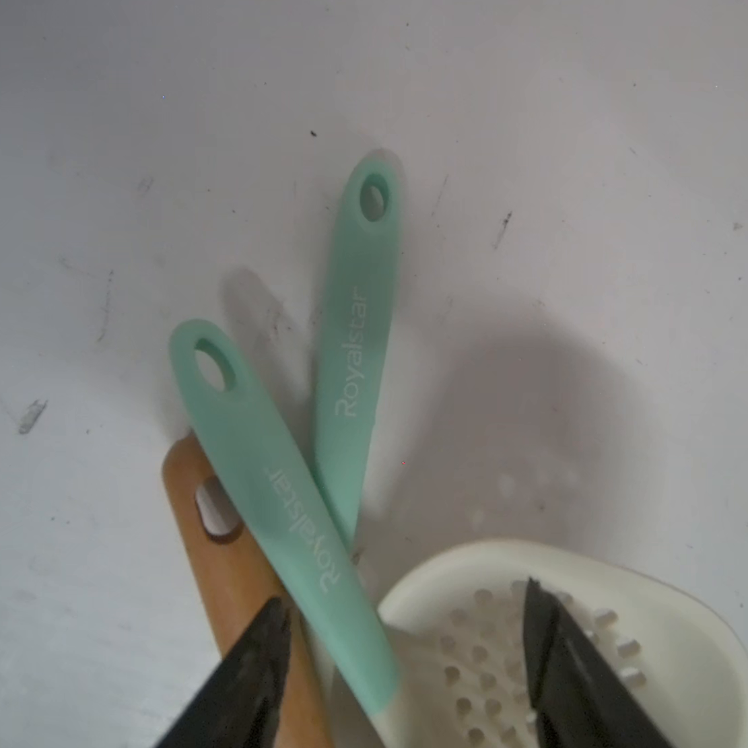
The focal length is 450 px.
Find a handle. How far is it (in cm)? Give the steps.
Location: (363, 246)
Opposite edges: (319, 345), (385, 354)
Span in the image = √((385 − 319)² + (354 − 345)²) = 67 px
Real span ≈ 2.0 cm
Depth = focal length × real span ÷ span in the image = 450 × 2.0 ÷ 67 = 13.4 cm
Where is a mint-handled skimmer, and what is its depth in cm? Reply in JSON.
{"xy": [242, 431], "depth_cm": 11.6}
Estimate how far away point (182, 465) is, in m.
0.115
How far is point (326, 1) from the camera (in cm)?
13.9
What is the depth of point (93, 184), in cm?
12.1
